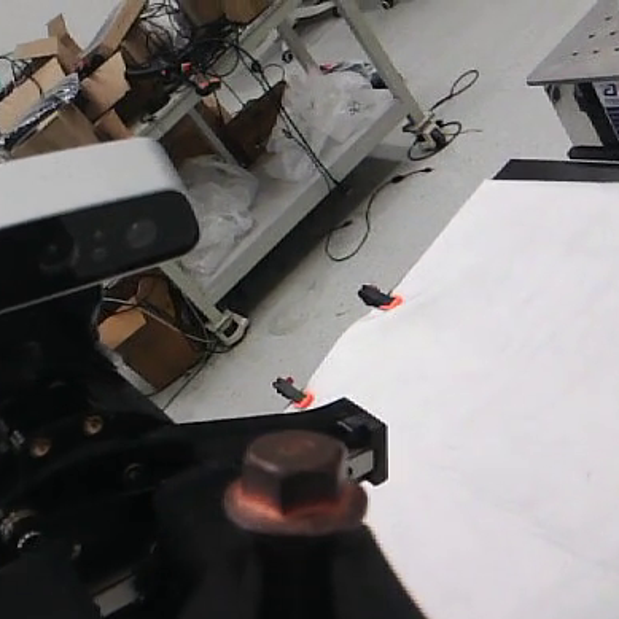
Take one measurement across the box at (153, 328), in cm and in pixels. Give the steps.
Physical span: about 29.2 cm
Opposite edges: (129, 307), (194, 365)
Span in the image = sqrt((194 - 129)^2 + (365 - 307)^2) = 87 px
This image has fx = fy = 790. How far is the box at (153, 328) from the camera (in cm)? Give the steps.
Distance from the camera = focal length * physical span / span in the image = 790 * 29.2 / 87 = 265.1 cm
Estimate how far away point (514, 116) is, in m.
2.391
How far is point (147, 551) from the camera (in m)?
0.161
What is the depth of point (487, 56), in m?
2.771
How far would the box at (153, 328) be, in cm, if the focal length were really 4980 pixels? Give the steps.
Distance from the camera = focal length * physical span / span in the image = 4980 * 29.2 / 87 = 1671.4 cm
